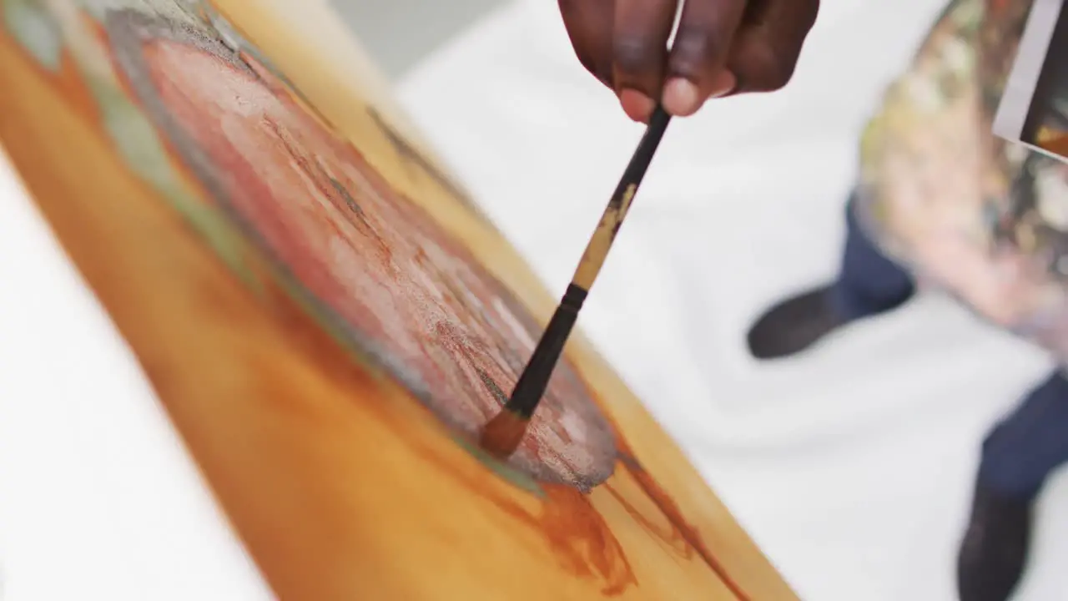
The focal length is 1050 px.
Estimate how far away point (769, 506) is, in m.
1.691
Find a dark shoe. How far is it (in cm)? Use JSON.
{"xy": [793, 325], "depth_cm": 181.0}
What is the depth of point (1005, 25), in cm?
137.1
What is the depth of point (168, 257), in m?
0.651
